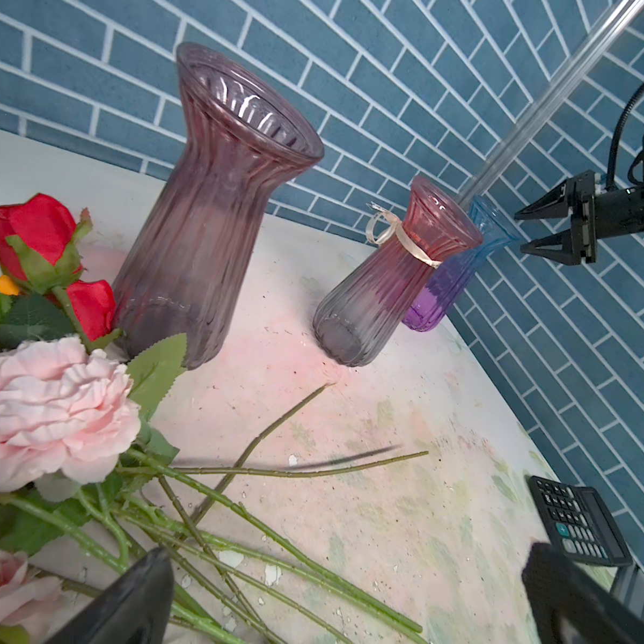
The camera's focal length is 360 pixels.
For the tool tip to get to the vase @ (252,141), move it 5.1 centimeters to the left, 9.5 centimeters up and 17.0 centimeters forward.
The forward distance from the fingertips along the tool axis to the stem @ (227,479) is 16.5 centimeters.
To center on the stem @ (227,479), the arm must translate left.
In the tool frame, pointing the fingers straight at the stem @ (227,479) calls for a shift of 9.7 centimeters to the left and 13.6 centimeters down.
